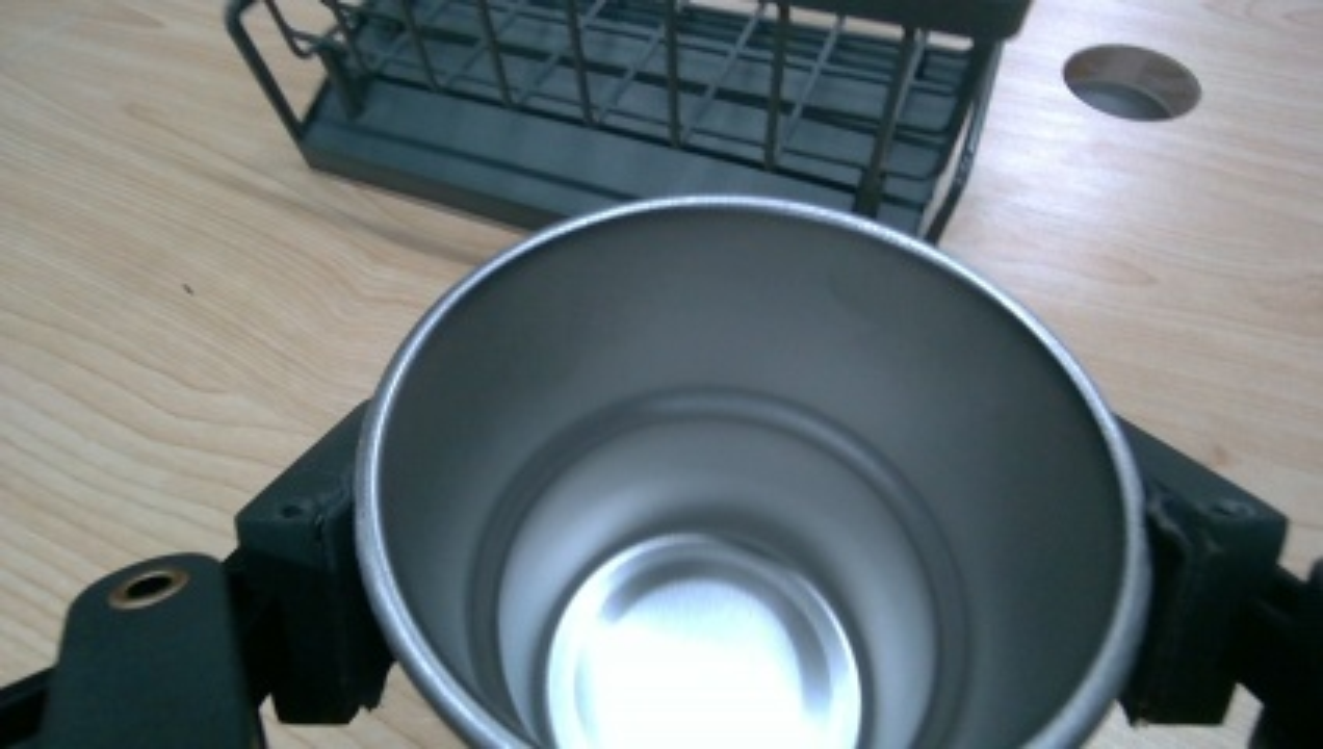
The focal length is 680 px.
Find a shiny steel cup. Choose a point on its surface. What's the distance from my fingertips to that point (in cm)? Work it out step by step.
Where the fingertips would meet: pixel (714, 413), depth ≈ 11.2 cm
Shiny steel cup: pixel (750, 522), depth ≈ 11.7 cm
Forward = object depth − fingertip depth = 11.7 − 11.2 = 0.5 cm
Right of the fingertips ≈ 0.7 cm
Down from the fingertips ≈ 1.9 cm
Straight-line distance = √(forward² + right² + down²) = √(0.5² + 0.7² + 1.9²) = 2.1 cm
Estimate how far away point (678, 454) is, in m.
0.113
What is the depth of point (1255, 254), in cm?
21.8
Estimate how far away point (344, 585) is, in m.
0.068
